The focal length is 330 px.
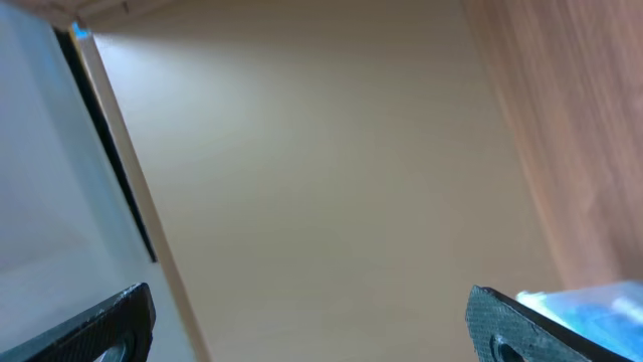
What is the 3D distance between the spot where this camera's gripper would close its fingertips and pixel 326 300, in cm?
62.7

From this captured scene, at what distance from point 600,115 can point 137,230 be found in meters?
0.833

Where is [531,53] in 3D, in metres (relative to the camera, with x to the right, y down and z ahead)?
(0.322, -0.190, 0.487)

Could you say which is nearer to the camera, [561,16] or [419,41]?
[561,16]

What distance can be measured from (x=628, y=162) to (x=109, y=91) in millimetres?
888

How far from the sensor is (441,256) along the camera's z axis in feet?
2.124

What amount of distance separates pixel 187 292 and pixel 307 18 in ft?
2.078

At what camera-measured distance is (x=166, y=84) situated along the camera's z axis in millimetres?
687

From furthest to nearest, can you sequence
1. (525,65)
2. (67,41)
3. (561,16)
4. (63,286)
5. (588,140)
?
(67,41) → (63,286) → (525,65) → (588,140) → (561,16)

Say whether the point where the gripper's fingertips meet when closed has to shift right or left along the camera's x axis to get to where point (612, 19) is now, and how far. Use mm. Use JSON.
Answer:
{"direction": "right", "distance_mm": 303}

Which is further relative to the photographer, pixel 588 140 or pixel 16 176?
pixel 16 176

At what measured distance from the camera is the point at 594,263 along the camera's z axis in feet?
1.725

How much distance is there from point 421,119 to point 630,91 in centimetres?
31.9

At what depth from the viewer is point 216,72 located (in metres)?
0.674

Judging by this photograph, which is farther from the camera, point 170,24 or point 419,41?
point 170,24

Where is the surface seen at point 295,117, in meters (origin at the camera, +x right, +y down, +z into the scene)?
(-0.046, -0.127, 0.662)

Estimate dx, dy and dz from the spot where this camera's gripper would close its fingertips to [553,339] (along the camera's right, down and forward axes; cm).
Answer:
(4.6, -0.4, -3.2)

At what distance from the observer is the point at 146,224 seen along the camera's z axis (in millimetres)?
713

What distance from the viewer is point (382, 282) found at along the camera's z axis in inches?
26.21

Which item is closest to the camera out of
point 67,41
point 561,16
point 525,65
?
point 561,16

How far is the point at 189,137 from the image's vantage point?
27.13 inches

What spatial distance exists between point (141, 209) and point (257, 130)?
31.5cm

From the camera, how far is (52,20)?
2.012 feet

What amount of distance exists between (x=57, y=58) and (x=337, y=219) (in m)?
0.643

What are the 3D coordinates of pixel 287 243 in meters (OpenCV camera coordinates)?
(-0.064, 0.134, 0.683)

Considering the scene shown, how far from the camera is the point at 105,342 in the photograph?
2.85 inches

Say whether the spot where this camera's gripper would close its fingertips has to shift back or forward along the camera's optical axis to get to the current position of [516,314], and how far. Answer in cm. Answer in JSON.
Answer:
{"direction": "back", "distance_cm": 2.1}
